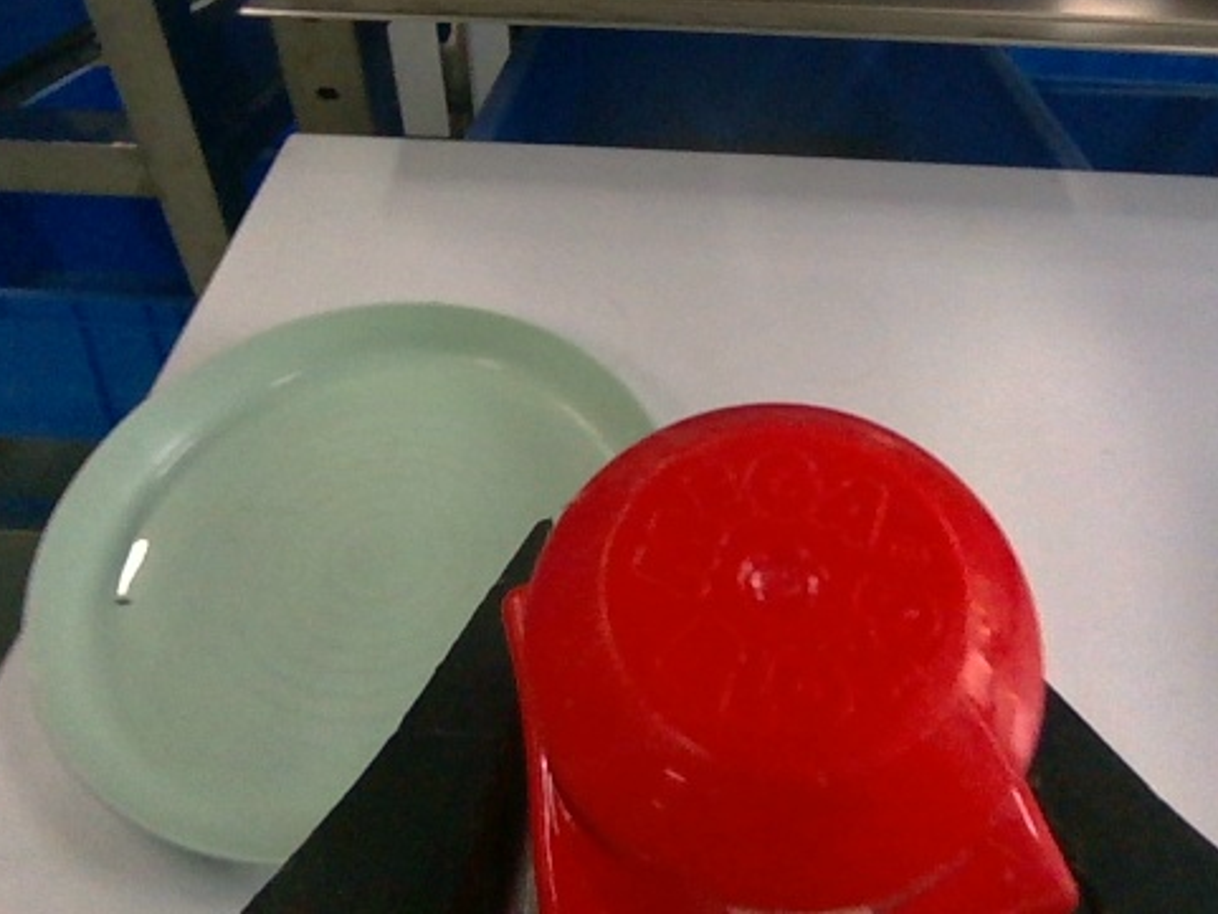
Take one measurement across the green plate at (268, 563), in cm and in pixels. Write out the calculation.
True size ~ 17.6 cm
Endpoints: (84, 784), (482, 308)
Size in pixels = sqrt((482 - 84)**2 + (784 - 308)**2) = 620 px
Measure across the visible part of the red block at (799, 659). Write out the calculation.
True size ~ 3.2 cm
Endpoints: (512, 659), (1042, 659)
Size in pixels = 1042 - 512 = 530 px
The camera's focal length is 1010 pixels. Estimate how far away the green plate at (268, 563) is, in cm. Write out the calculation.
Distance from the camera = focal length * true size / size in pixels = 1010 * 17.6 / 620 = 28.7 cm
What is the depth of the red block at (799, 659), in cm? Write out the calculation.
Distance from the camera = focal length * true size / size in pixels = 1010 * 3.2 / 530 = 6.1 cm
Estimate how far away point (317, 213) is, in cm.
41.8
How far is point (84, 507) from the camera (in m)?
0.295
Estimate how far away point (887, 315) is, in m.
0.383
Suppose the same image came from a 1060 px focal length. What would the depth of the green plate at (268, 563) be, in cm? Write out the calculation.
Distance from the camera = focal length * true size / size in pixels = 1060 * 17.6 / 620 = 30.1 cm
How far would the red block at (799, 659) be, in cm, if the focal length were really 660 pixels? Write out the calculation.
Distance from the camera = focal length * true size / size in pixels = 660 * 3.2 / 530 = 4.0 cm
